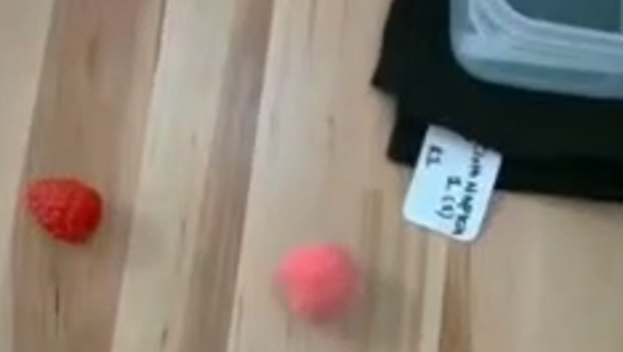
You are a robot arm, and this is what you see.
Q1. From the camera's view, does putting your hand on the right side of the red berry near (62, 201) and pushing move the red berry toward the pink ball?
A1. No

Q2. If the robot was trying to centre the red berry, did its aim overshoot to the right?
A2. Yes

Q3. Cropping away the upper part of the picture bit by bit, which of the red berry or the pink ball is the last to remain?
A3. The pink ball

